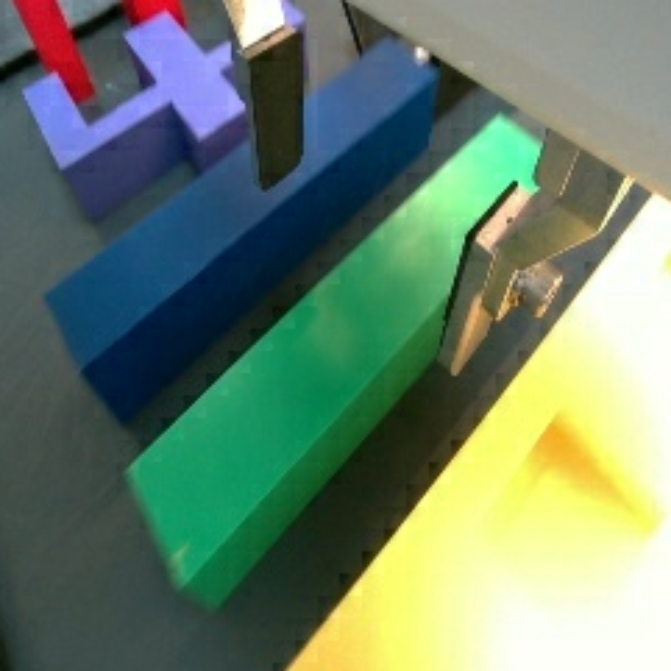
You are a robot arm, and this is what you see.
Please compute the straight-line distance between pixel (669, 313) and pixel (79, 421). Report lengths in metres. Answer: ~0.236 m
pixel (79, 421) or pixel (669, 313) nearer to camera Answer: pixel (669, 313)
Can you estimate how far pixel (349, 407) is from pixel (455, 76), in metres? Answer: ~0.185 m
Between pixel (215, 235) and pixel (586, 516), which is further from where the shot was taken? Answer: pixel (215, 235)
